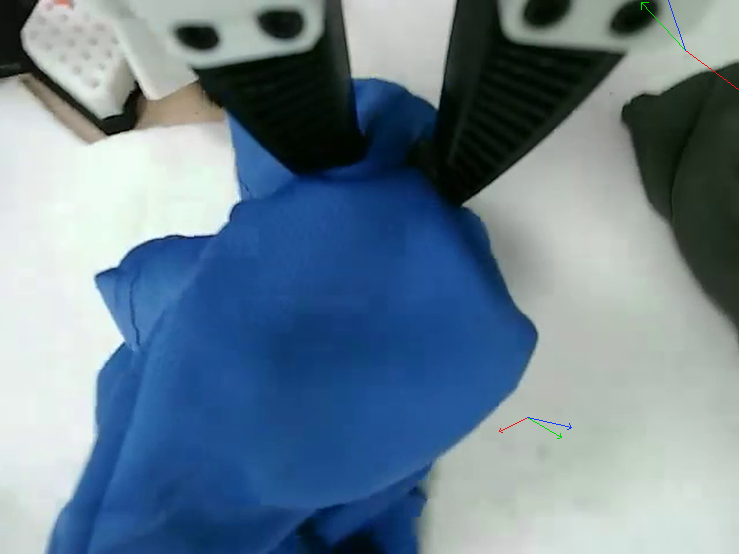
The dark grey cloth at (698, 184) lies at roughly 9 inches from the camera.
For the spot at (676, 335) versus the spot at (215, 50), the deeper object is the spot at (676, 335).
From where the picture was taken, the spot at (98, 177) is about 9 inches away.
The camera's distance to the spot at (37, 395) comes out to 8 inches.
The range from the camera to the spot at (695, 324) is 9 inches.
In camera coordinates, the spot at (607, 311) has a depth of 9 inches.
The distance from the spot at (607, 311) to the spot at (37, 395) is 9 inches.
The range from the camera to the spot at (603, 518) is 8 inches.
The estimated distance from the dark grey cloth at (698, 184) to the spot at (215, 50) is 8 inches.
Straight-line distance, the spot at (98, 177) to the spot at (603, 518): 10 inches.
